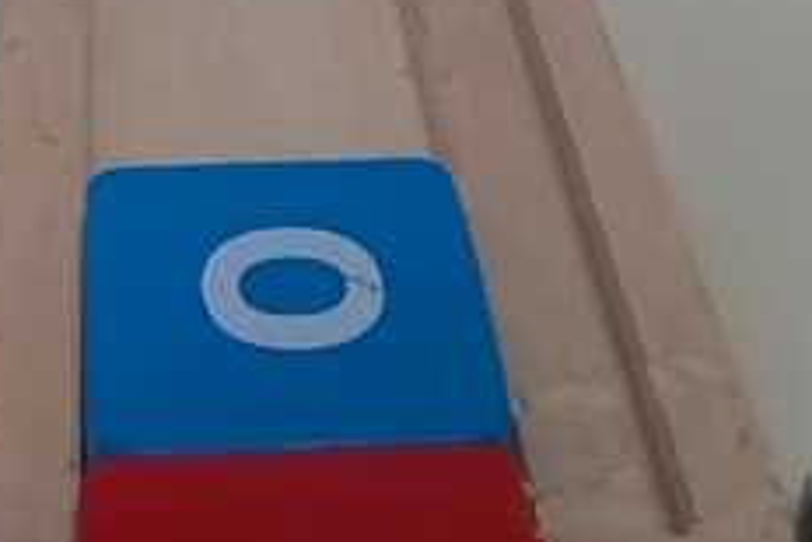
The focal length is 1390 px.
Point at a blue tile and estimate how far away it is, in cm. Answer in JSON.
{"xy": [285, 302], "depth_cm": 11.0}
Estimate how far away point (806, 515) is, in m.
0.103
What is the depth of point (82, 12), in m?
0.142
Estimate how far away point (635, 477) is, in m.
0.105
